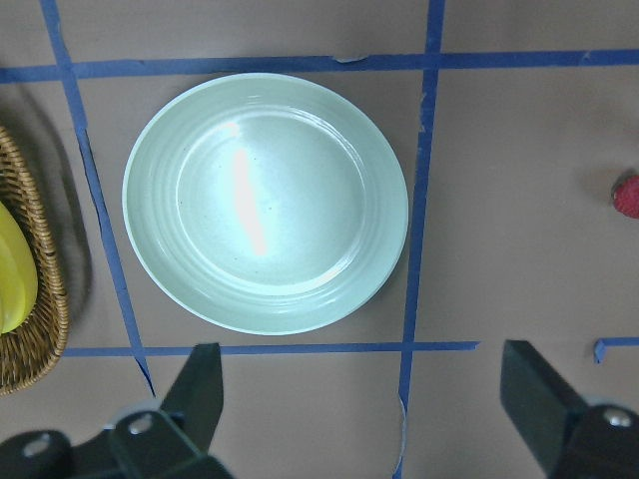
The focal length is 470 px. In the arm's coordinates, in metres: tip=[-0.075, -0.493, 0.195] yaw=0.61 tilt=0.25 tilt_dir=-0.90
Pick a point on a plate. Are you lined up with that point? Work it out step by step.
Plate: pixel (265, 199)
Where the gripper would land: (344, 175)
Gap right in the image ≈ -0.057 m
Gap up in the image ≈ -0.016 m
Image right, in the arm's axes = (cos(yaw), sin(yaw)) = (cos(0.61), sin(0.61)) = (0.820, 0.573)
Image up, in the arm's axes = (-sin(yaw), cos(yaw)) = (-0.573, 0.820)
Move = gap right × image right + gap up × image up = -0.057 × (0.820, 0.573) + (-0.016) × (-0.573, 0.820) = (-0.038, -0.046) m
Target = tip + move = (-0.075, -0.493) + (-0.038, -0.046) = (-0.113, -0.539) m
Length of the move = √((-0.038)² + (-0.046)²) = 0.060 m
Lined up (within 0.02 m)? 0.060 ≥ 0.02, so no
